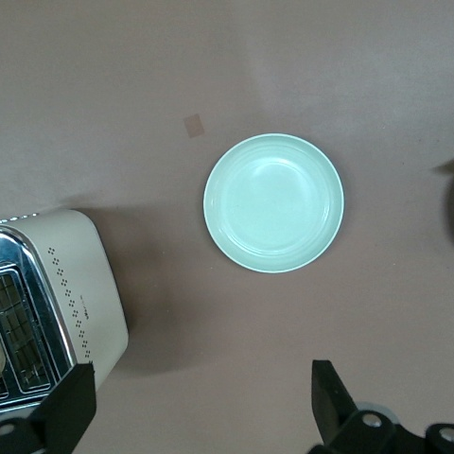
Find the gripper displacement, left-right and up-down in the camera view, that aligns it with the toaster near (35, 270).
Answer: Left: 198 millimeters and up: 0 millimeters.
Where is the mint-green plate near (273, 202) left-right relative to the gripper fingers, and how far?
Answer: Right: 75 millimeters.
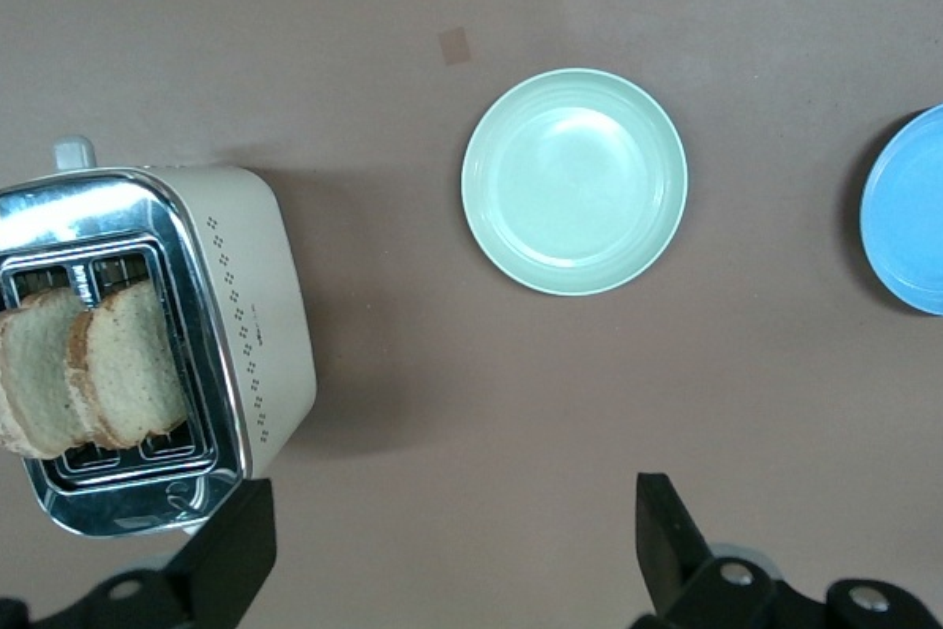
Find the gripper displacement, left-right and up-down in the camera view, that aligns it with the toaster near (90, 228).
Answer: Left: 248 millimeters and up: 61 millimeters.
Where is the mint-green plate near (575, 180) left-right relative to the gripper fingers, and how far?
Answer: Right: 80 millimeters.
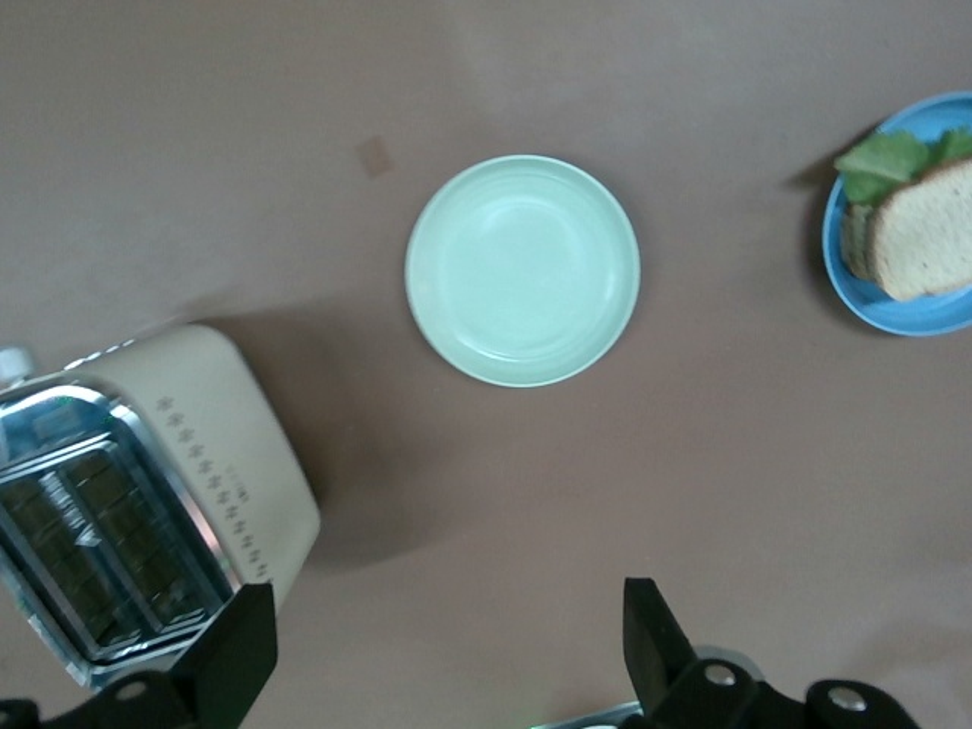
Find the gripper displacement, left-right and up-down in the camera view, that aligns it with the mint-green plate near (524, 269).
Answer: Right: 40 millimeters and up: 120 millimeters.
Where is the toaster near (157, 492) left-right relative to the gripper fingers, and how far?
Answer: Left: 213 millimeters.
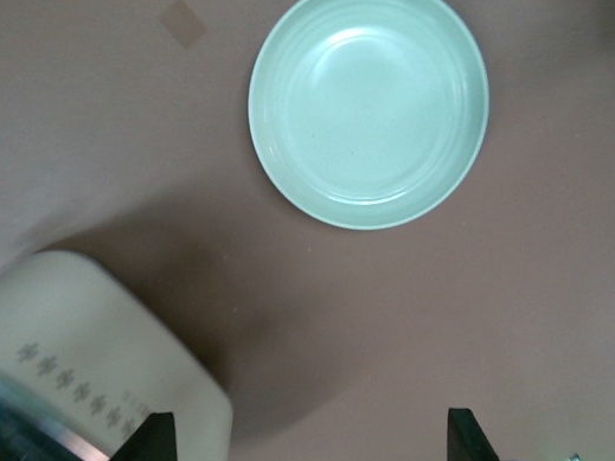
Find the gripper displacement, left-right and up-down in the camera view, that aligns it with the mint-green plate near (367, 100).
Answer: Right: 30 millimeters and up: 166 millimeters.
